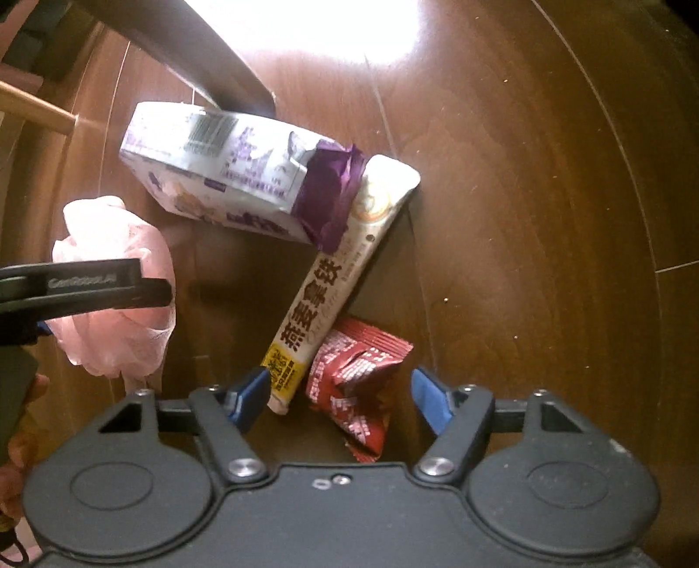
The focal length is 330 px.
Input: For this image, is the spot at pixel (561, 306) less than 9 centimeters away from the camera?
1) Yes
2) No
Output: 2
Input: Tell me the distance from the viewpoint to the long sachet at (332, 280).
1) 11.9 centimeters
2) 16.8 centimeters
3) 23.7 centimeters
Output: 2
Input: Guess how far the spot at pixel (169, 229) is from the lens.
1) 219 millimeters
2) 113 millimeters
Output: 1
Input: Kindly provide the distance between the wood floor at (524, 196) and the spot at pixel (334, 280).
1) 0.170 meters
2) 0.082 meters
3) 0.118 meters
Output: 3
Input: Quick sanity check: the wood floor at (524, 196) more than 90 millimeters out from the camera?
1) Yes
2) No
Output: 1
